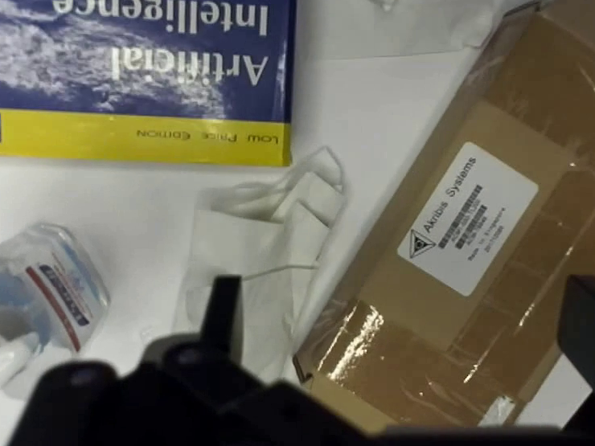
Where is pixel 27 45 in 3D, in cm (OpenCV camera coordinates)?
(-13.5, -8.9, 29.6)

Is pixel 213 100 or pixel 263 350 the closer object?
pixel 213 100

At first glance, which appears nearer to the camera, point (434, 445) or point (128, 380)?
point (434, 445)

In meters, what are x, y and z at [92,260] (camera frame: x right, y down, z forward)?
(-0.126, 0.023, 0.362)

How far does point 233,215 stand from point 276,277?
0.159 ft

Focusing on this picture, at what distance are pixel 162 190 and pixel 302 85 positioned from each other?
0.355 ft

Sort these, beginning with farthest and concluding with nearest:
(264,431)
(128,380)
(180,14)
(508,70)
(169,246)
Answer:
(169,246)
(508,70)
(180,14)
(128,380)
(264,431)

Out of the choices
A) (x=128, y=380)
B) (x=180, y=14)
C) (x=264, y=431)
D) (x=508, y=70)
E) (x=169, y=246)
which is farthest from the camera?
(x=169, y=246)

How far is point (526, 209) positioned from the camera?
347 millimetres

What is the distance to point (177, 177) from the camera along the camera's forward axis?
0.362 m

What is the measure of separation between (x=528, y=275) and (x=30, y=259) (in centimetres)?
27.5

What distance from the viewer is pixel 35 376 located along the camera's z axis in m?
0.261

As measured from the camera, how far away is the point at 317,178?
37.0 centimetres

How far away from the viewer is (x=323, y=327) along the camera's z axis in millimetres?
371

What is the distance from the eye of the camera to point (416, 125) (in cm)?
38.0

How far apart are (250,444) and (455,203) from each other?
27.7 centimetres

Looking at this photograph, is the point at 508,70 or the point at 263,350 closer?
the point at 508,70

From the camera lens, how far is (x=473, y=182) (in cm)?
34.2

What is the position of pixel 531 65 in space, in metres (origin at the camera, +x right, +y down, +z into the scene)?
(0.132, -0.089, 0.337)

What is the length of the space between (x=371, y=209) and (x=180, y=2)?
16.9cm

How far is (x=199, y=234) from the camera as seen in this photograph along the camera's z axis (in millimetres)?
370

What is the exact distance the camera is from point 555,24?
1.097 ft

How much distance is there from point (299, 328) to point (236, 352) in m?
0.257
